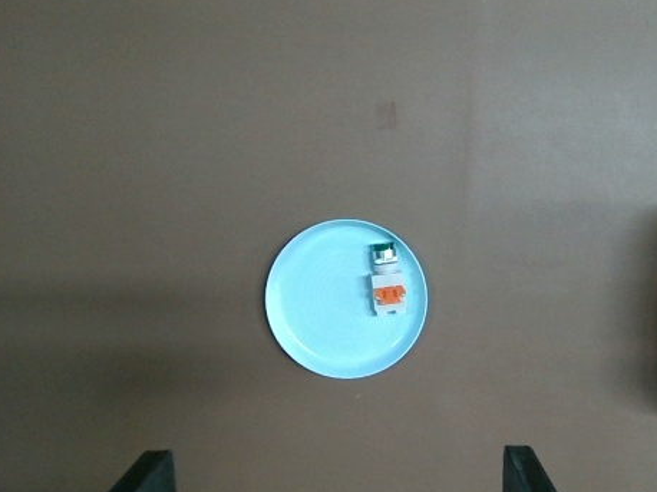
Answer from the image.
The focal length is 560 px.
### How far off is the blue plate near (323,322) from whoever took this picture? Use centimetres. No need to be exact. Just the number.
65

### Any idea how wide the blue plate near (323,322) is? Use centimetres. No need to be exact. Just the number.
18

